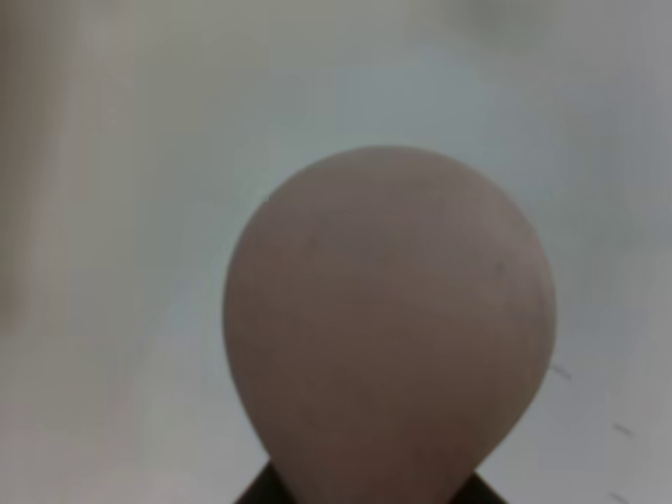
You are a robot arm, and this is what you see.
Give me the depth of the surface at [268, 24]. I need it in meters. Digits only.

0.347

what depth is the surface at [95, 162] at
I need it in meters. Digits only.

0.366

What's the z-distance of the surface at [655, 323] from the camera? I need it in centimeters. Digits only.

30.9

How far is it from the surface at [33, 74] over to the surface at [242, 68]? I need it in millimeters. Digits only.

115

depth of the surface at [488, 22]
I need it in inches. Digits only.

12.8

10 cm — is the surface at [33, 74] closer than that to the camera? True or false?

False

